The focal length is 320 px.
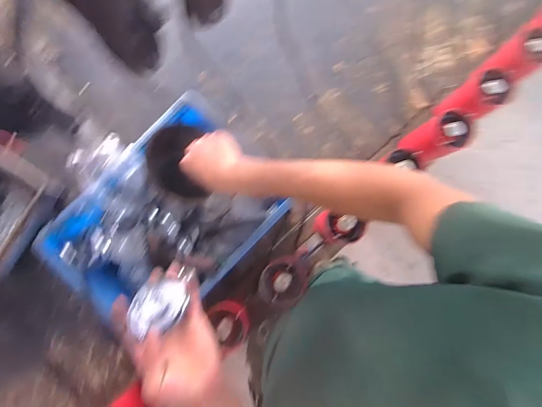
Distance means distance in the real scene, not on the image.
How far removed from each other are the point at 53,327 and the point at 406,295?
758 mm

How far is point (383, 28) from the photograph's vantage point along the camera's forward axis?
683mm

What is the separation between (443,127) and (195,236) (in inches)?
21.04

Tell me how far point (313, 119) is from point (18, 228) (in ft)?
2.27

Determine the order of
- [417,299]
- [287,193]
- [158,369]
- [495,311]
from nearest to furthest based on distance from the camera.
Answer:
[495,311]
[417,299]
[158,369]
[287,193]

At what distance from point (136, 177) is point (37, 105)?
1.236ft

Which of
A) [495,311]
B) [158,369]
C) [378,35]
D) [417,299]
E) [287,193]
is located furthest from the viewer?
[378,35]

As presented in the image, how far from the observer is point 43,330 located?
0.70m

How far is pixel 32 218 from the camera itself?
696 mm

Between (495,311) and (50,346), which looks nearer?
(495,311)

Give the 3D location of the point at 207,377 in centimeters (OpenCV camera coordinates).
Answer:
(-7.3, 20.1, 36.5)

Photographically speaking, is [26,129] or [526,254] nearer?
[526,254]

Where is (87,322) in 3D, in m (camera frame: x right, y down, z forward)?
(-0.411, 0.267, 0.711)

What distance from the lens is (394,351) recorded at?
0.914ft

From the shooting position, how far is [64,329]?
0.71 meters

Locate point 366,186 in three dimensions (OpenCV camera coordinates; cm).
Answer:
(12.0, -2.1, 39.5)

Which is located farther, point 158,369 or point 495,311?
point 158,369

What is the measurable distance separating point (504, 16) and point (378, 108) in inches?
14.34

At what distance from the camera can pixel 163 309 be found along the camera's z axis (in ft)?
1.25

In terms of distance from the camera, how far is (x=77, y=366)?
2.283 ft

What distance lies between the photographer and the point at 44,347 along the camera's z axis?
700mm

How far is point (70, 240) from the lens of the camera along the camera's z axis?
23.85 inches

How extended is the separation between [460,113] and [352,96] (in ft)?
0.89
